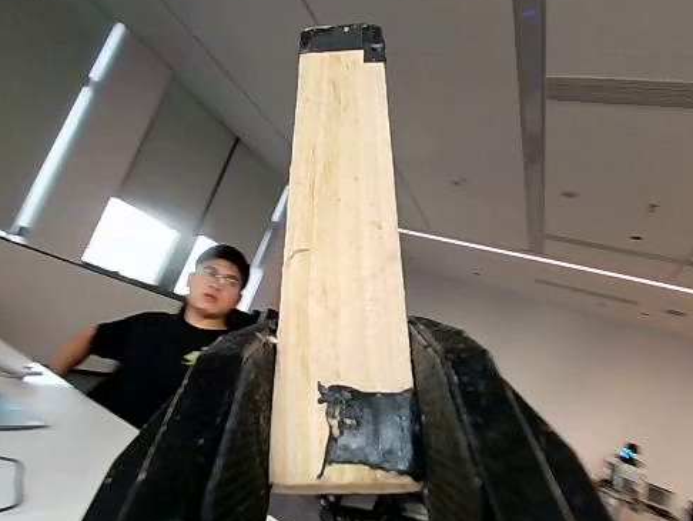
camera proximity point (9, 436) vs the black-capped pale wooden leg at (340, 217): the black-capped pale wooden leg at (340, 217)
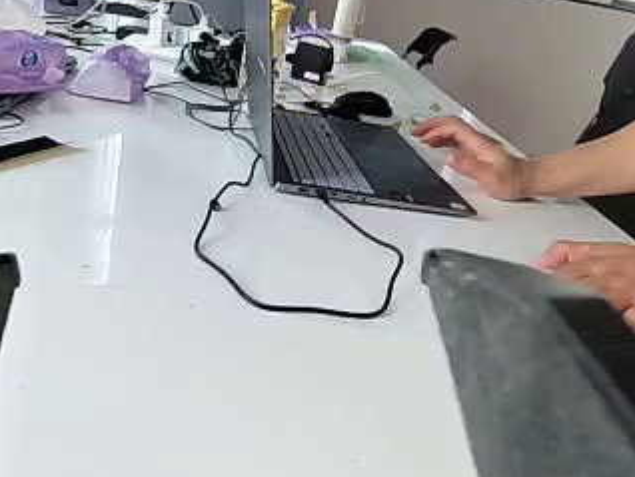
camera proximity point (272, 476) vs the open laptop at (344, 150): point (272, 476)
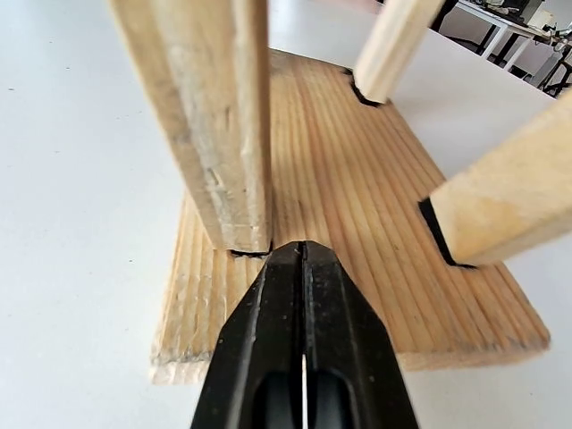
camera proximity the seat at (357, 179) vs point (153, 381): point (153, 381)
